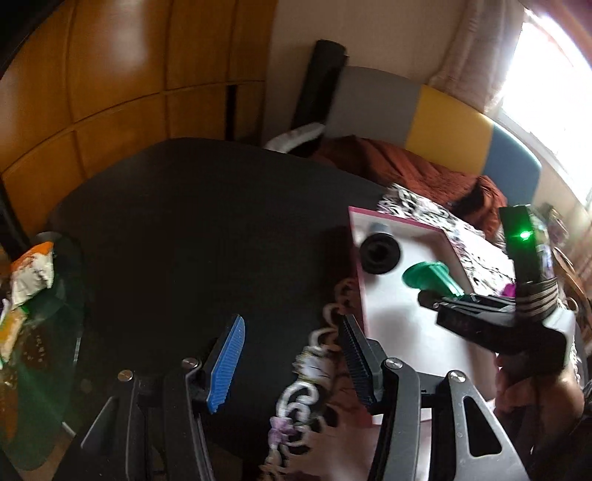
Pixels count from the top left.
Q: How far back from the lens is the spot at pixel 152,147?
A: The camera is 0.555 meters from the spot at pixel 152,147.
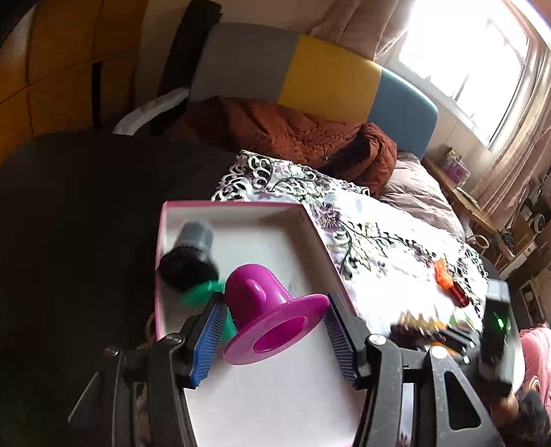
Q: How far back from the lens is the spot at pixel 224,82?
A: The camera is 0.762 meters from the spot at pixel 224,82.
